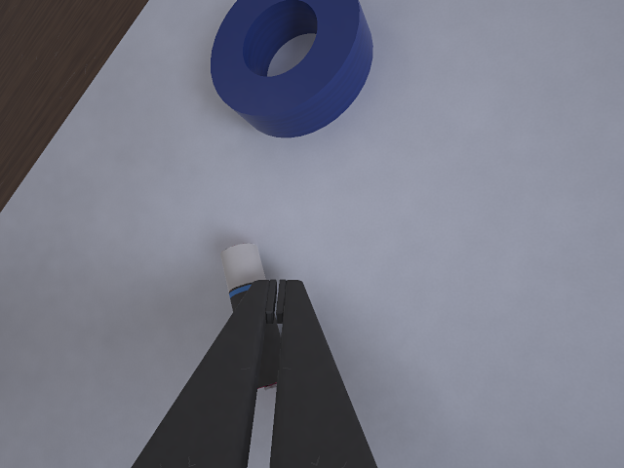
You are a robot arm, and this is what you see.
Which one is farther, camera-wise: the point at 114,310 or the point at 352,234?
The point at 114,310 is the more distant one.
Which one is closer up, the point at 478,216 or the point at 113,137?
The point at 478,216 is nearer.
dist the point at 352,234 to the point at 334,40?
Somewhere around 0.068 metres.
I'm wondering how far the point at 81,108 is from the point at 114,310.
~0.123 metres
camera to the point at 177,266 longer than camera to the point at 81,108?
no
